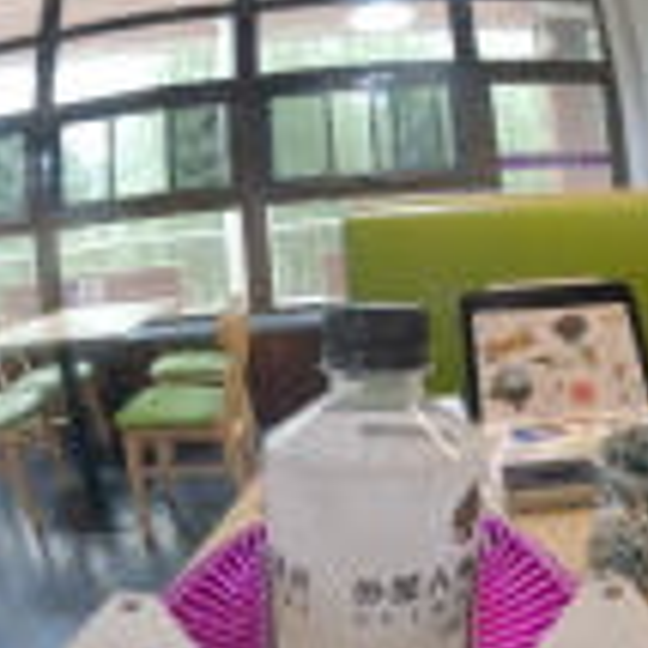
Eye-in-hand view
Prompt: How far does the camera sit from pixel (x=263, y=275) in m?
Response: about 3.07 m

Prompt: Distance from camera to pixel (x=69, y=408): does it exceed 3 m? Reply YES or NO.
Response: NO

Prompt: How far is pixel (x=481, y=124) from where the picture was taken in m?
Response: about 2.84 m

Prompt: Would you say pixel (x=9, y=439) sits under 3.8 m away from the camera? Reply YES or NO.
Response: YES

Prompt: Could you estimate how far pixel (x=475, y=251) is from the camera in m?
Response: about 1.21 m

Prompt: Please report the distance between the lens and pixel (x=548, y=112). [m]
Response: about 2.81 m

Prompt: Could you tell me how far apart pixel (x=263, y=275) and pixel (x=481, y=124) really are in m?
Response: about 1.56 m

